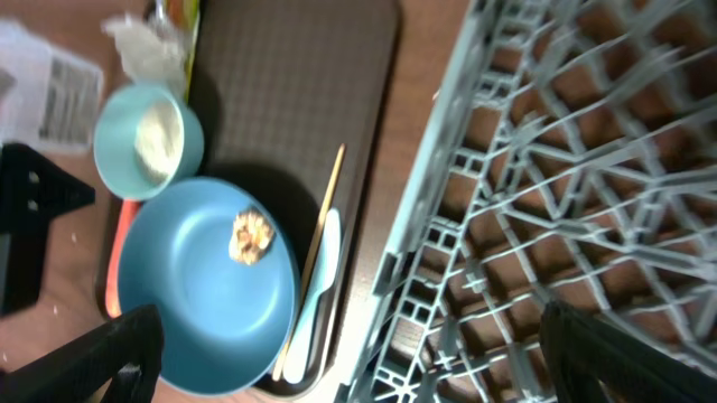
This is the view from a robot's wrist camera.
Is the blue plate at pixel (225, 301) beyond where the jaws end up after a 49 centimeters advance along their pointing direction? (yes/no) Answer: no
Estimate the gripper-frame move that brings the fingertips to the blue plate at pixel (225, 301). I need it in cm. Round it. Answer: 14 left; 19 down; 23 forward
